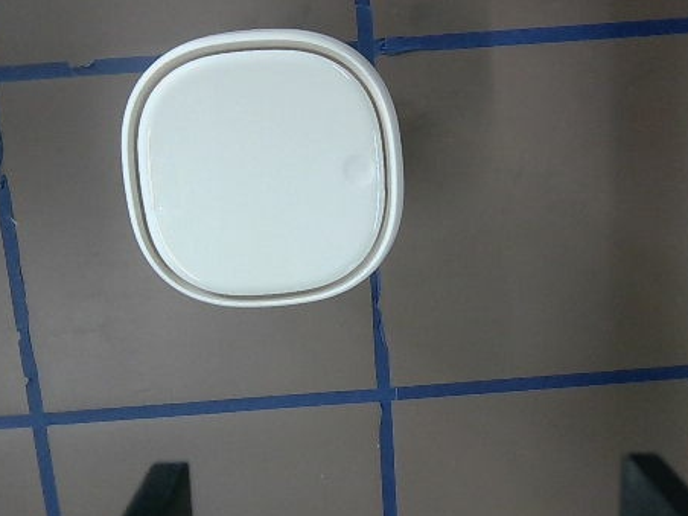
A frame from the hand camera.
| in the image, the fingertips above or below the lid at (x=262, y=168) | below |
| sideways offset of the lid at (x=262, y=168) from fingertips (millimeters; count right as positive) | -53 |
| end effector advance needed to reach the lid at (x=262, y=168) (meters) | 0.177 |
